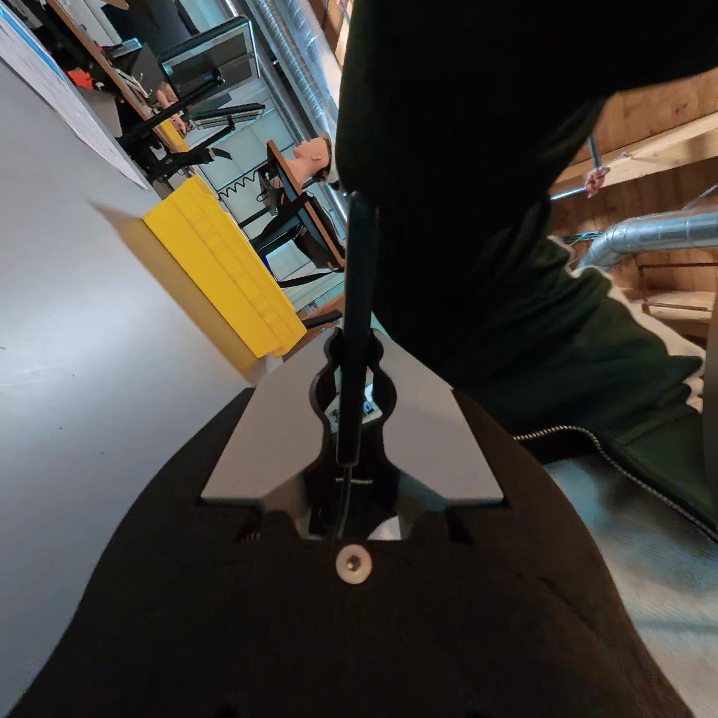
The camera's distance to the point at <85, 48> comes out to 190 centimeters.
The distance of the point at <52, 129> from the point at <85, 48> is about 270 centimeters.
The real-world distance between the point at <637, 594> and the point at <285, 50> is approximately 644 centimeters.
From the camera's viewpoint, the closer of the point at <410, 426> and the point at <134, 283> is the point at <410, 426>.
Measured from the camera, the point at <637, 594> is 19 centimeters away.
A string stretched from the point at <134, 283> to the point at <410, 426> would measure 32 centimeters.
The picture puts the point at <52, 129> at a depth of 34 centimeters.
